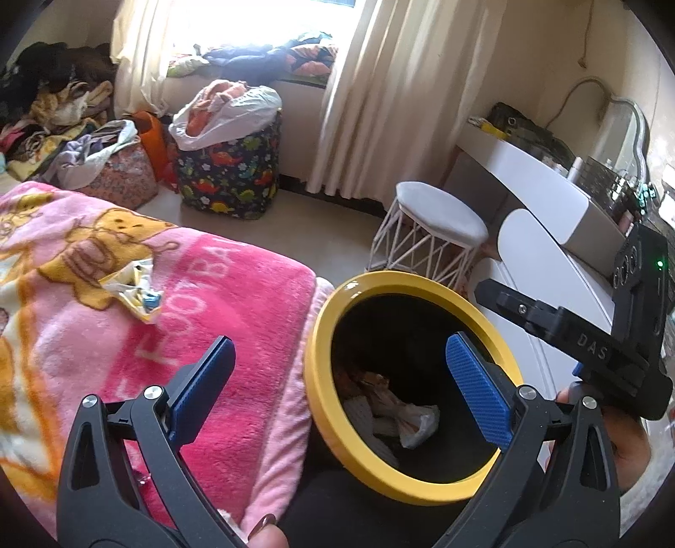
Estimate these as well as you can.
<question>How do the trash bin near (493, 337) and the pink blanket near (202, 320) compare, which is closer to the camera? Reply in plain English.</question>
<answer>The closer one is the pink blanket.</answer>
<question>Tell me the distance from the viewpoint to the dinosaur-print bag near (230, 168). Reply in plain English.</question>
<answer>954 mm, roughly.</answer>
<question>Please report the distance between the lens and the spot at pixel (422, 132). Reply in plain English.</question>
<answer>About 1040 mm from the camera.</answer>
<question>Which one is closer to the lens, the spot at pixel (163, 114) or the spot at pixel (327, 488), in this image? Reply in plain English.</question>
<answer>The spot at pixel (327, 488).</answer>
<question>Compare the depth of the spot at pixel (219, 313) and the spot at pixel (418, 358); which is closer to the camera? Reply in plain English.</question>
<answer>It's the spot at pixel (219, 313).</answer>
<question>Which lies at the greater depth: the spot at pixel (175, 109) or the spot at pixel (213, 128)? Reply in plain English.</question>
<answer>That would be the spot at pixel (175, 109).</answer>
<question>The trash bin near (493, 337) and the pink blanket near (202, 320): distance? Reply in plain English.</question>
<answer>Approximately 354 mm.</answer>
